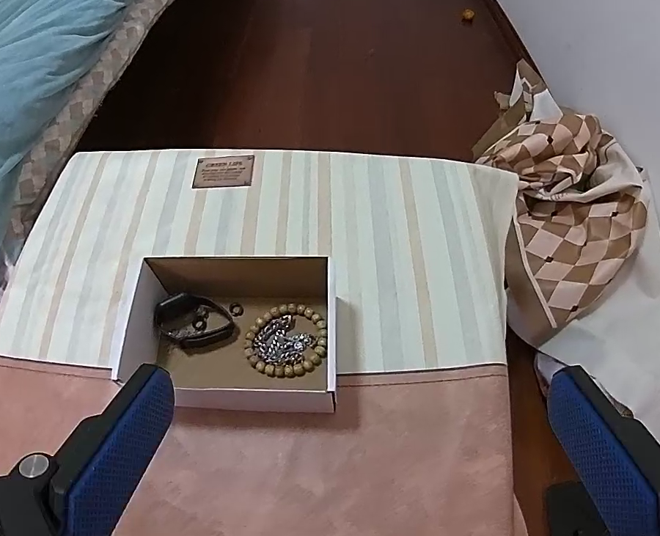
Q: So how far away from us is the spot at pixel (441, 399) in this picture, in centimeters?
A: 38.5 centimeters
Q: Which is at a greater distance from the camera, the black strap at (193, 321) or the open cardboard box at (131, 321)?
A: the black strap
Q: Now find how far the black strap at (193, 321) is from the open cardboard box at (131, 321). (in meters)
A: 0.076 meters
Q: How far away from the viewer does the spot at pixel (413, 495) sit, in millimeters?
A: 343 millimeters
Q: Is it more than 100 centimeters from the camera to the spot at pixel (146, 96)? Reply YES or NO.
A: YES
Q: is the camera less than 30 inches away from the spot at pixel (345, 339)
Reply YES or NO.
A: YES
